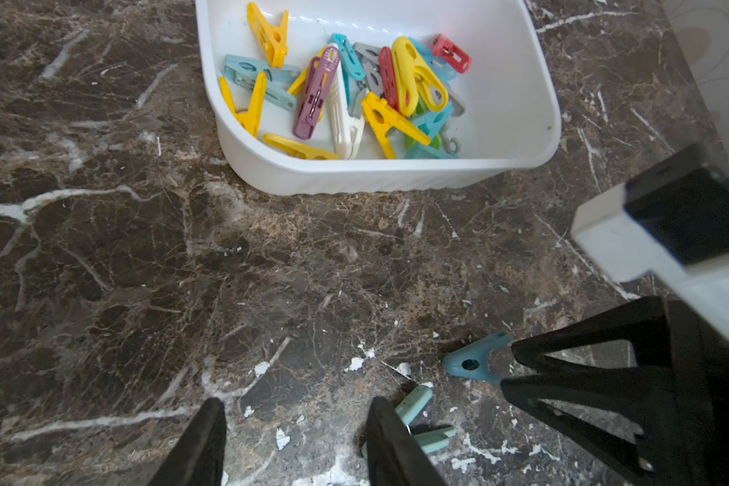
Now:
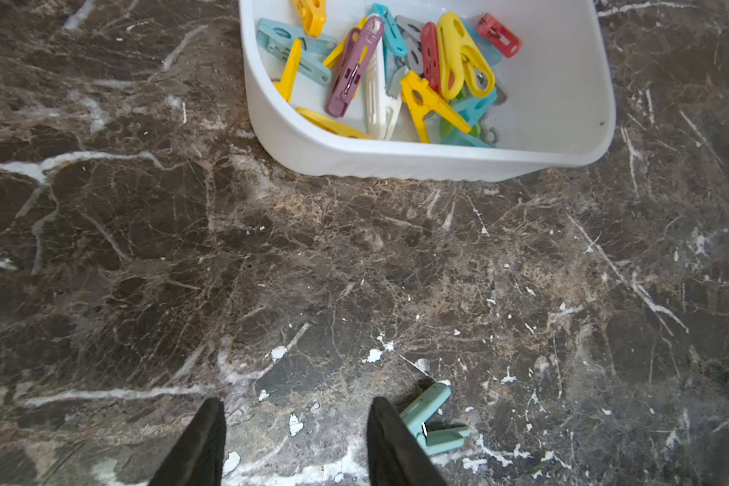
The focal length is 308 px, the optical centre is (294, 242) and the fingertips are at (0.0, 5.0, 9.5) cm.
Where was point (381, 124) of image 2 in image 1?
[346, 142]
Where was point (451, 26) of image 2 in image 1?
[404, 49]
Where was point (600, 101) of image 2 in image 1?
[545, 107]
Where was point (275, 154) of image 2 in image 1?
[247, 179]
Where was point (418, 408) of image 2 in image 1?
[401, 412]
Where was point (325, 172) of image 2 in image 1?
[296, 192]
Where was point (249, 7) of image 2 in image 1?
[209, 47]
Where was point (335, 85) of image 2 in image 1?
[300, 110]
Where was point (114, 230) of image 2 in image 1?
[94, 262]
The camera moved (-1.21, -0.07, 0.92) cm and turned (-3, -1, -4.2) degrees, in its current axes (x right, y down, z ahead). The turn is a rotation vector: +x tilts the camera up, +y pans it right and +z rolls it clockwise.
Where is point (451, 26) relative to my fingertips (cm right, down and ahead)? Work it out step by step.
In image 1: (404, 49)
Lens distortion: small, but non-square pixels can throw off triangulation
Depth: about 20.4 cm
Right of the camera: about 10.5 cm
Down from the camera: about -13.4 cm
Offset = (right, down, depth) - fingertips = (10.5, -13.4, 20.4) - (0.0, 5.0, 9.5) = (10.5, -18.4, 10.9) cm
Between the fingers? no
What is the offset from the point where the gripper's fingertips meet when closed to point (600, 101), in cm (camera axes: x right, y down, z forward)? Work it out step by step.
In image 1: (545, 107)
Lens distortion: small
With the camera's turn undone = (545, 107) rotated by (3, 1, 4.2) degrees = (570, 105)
Disparity in x = 570 - 600 = -30 px
Pixels from centre = 570 - 294 = 276 px
Depth = (focal length * move right - pixels from centre * move ahead) / disparity = (308 * (-1.21) - 276 * 0.92) / (-30) = (-372.68 - 253.92) / (-30) = -626.6 / (-30) = 20.9 cm
Right of the camera: about 20.9 cm
Down from the camera: about -9.0 cm
Offset = (right, down, depth) - fingertips = (20.9, -9.0, 20.9) - (0.0, 5.0, 9.5) = (20.9, -14.0, 11.4) cm
Between the fingers? no
